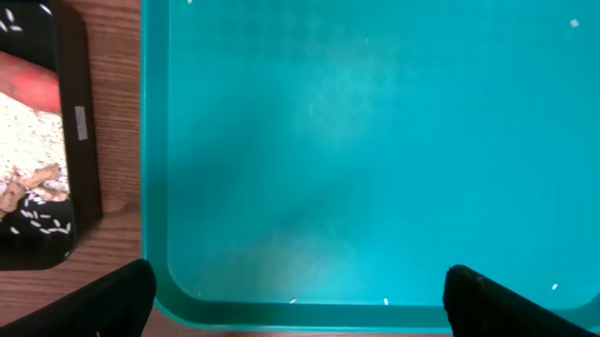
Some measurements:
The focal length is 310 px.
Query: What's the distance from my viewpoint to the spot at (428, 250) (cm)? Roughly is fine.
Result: Roughly 26 cm from the viewpoint.
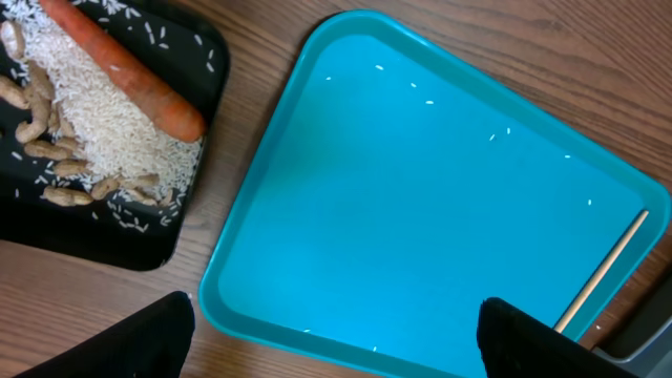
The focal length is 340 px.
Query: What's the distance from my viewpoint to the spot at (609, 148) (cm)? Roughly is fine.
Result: Roughly 33 cm from the viewpoint.
